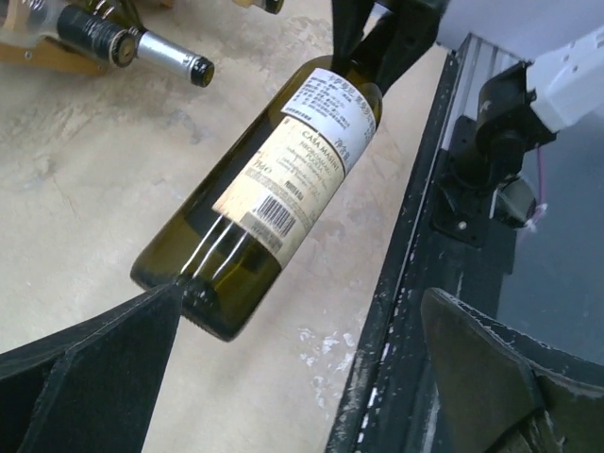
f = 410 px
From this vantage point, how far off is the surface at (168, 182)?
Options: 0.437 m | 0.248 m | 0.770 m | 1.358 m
0.437 m
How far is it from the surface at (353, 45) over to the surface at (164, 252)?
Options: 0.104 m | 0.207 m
0.207 m
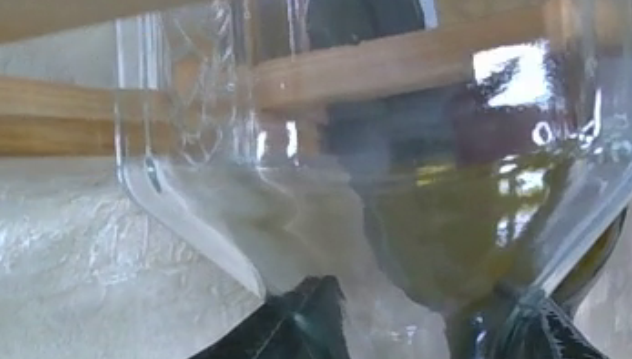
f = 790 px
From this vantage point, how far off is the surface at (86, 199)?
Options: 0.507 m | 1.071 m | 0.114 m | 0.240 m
0.240 m
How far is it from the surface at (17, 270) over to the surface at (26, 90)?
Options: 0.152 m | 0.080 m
0.152 m
